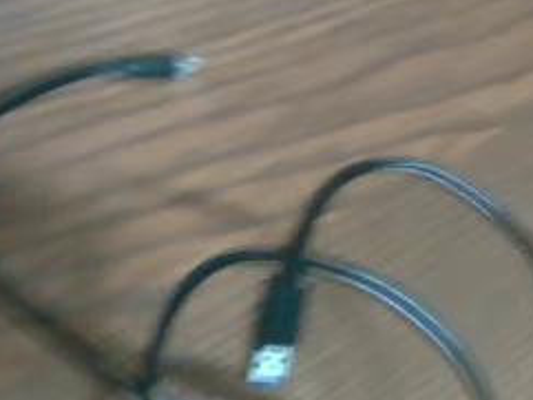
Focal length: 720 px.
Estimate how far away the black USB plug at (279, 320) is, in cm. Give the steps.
True size ~ 4.3 cm
Edge pixels: (266, 386), (289, 278)
Apparent size = sqrt((289 - 266)**2 + (386 - 278)**2) = 110 px
Depth = focal length * true size / apparent size = 720 * 4.3 / 110 = 28.1 cm
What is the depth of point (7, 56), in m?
0.265
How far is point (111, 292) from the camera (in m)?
0.257
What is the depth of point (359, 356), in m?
0.288
